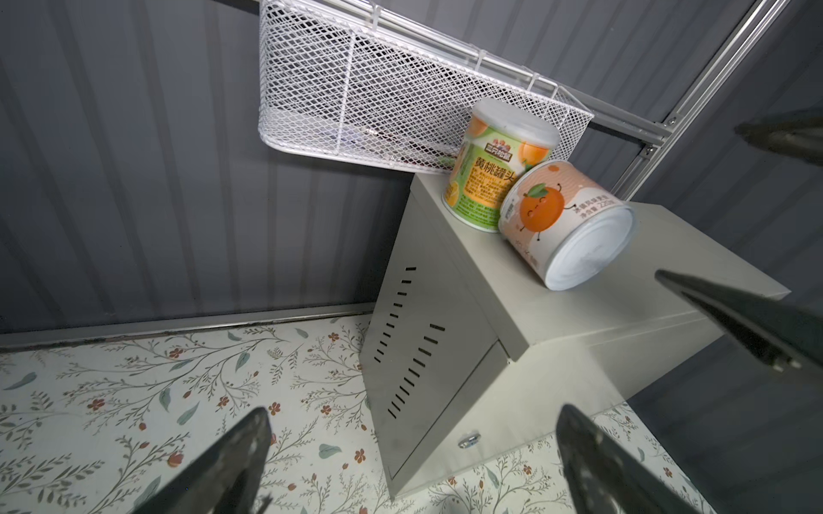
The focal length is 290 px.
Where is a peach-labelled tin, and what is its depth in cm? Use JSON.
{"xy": [567, 223], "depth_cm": 19.2}
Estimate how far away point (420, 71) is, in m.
0.285
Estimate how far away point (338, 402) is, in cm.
46.2
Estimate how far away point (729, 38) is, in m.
0.524
